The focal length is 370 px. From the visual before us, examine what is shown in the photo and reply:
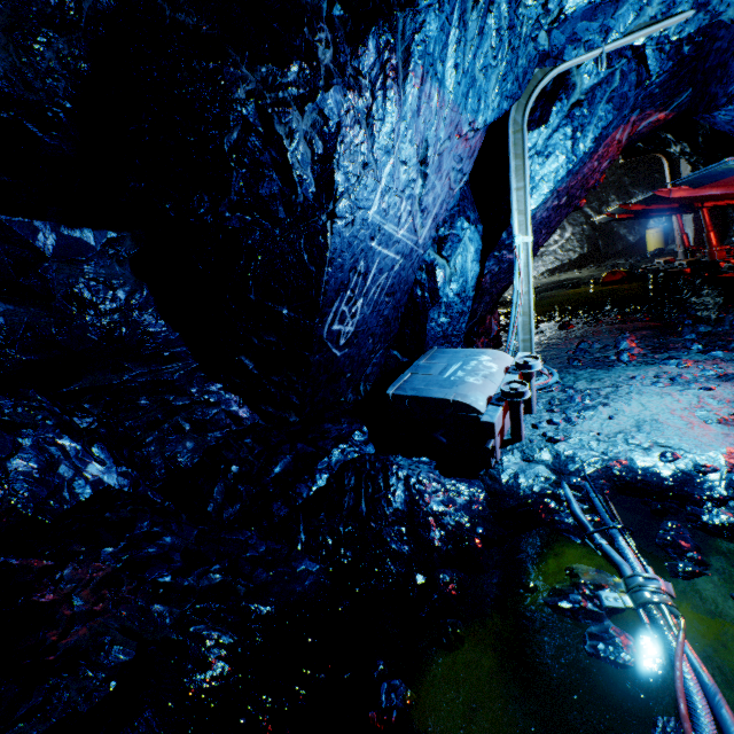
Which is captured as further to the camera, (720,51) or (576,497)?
(720,51)

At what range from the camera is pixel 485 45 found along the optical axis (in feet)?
10.4

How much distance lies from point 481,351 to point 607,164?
3422 mm

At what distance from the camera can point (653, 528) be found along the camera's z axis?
249 centimetres

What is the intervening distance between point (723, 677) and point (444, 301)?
12.7 ft

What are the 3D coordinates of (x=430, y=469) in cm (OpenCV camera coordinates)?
(57, 92, 331)

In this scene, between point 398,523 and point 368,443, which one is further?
point 368,443

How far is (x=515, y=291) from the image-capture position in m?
4.73

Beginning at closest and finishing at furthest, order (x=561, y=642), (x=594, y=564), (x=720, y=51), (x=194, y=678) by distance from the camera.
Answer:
(x=194, y=678), (x=561, y=642), (x=594, y=564), (x=720, y=51)

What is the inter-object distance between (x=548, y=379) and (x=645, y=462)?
1.83m

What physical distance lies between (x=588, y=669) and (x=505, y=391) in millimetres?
2133

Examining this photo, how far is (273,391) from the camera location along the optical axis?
12.0 feet

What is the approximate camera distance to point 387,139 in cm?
286

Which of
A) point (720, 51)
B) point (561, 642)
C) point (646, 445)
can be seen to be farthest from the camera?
point (720, 51)

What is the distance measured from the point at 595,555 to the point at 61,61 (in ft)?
12.9

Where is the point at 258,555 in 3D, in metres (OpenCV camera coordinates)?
(-0.72, 1.25, 2.44)

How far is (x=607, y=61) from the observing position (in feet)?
13.1

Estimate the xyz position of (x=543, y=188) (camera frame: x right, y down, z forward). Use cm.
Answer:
(221, -224, 461)

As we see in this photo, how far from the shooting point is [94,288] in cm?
245

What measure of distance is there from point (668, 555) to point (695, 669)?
743 mm

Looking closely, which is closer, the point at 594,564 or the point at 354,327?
the point at 594,564

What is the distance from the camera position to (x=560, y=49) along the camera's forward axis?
3.74 meters

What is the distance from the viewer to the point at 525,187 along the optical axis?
4.39 m
